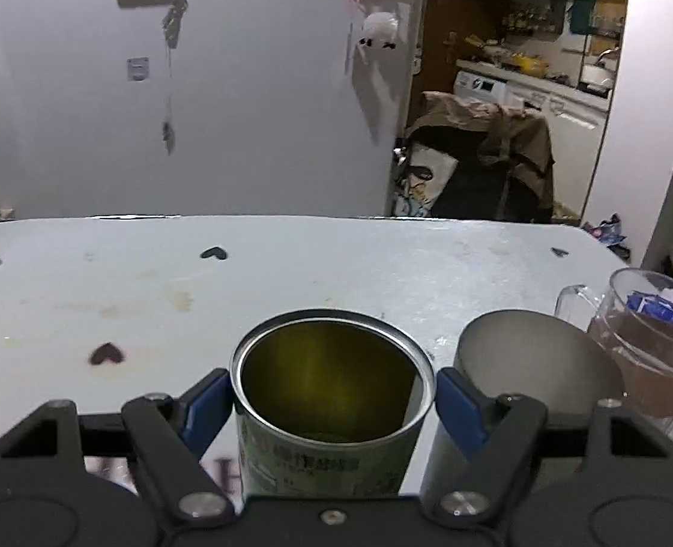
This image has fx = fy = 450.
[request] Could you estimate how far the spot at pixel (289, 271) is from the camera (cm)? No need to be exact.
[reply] In this image, the depth of the spot at pixel (289, 271) is roughly 42 cm.
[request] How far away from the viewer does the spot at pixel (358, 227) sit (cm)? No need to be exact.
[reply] Along the camera's viewing axis, the spot at pixel (358, 227) is 51 cm out.
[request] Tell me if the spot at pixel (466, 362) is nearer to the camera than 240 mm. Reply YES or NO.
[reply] YES
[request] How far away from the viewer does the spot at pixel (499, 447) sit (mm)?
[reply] The camera sees the spot at pixel (499, 447) at a depth of 72 mm.
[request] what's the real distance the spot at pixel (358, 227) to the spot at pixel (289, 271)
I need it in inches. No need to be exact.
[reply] The actual distance between the spot at pixel (358, 227) and the spot at pixel (289, 271) is close to 5 in.
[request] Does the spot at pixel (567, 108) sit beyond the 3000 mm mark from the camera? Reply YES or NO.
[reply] NO
